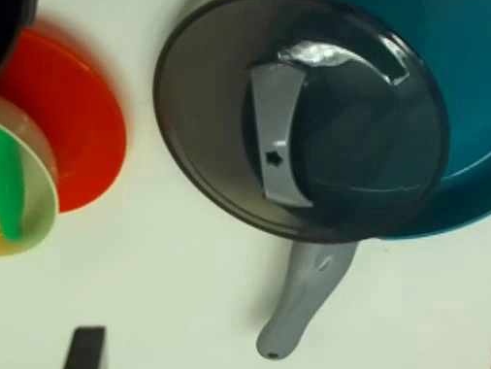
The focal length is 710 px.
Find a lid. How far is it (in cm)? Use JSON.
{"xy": [297, 100], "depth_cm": 25.6}
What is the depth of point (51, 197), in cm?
28.6
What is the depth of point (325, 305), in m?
0.37
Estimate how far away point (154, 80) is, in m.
0.28
